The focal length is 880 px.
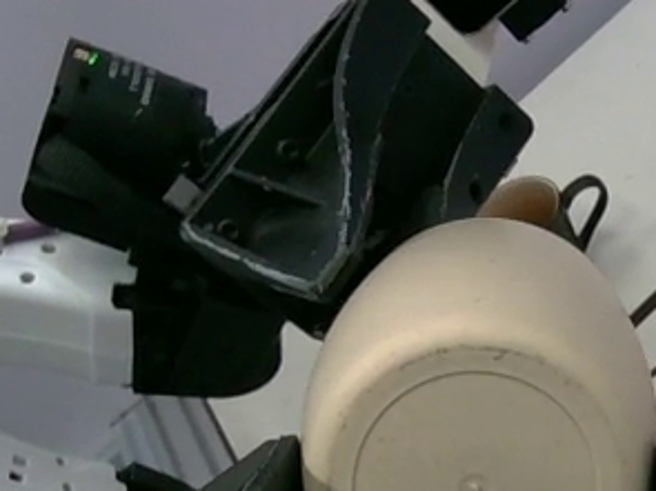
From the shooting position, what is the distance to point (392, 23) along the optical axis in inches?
10.79

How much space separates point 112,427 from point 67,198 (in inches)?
22.24

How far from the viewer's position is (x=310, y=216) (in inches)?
9.61

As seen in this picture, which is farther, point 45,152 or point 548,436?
point 45,152

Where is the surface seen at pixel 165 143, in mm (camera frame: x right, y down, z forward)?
(-57, -36, 337)

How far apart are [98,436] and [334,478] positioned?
78.4 centimetres

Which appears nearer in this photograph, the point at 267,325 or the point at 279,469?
the point at 279,469

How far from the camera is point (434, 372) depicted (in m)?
0.12

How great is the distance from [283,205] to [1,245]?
0.18 meters

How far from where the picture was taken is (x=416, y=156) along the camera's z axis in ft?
0.95

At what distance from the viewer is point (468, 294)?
0.13m

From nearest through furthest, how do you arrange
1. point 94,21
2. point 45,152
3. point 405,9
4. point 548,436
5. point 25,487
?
1. point 548,436
2. point 405,9
3. point 45,152
4. point 25,487
5. point 94,21

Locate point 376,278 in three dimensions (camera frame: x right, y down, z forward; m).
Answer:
(0.009, 0.006, 0.152)

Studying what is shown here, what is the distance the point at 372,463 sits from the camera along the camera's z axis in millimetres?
127

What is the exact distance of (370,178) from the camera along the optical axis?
0.754 feet

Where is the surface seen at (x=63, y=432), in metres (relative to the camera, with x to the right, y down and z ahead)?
(-0.243, 0.176, 0.853)

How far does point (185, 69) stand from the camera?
0.75m

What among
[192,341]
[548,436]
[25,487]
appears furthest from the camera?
[25,487]

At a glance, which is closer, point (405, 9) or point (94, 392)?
point (405, 9)

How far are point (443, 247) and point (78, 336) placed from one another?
0.889 feet

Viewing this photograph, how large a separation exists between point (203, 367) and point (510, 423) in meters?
0.28

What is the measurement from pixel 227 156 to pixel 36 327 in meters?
0.15

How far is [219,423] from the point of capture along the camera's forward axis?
784 millimetres
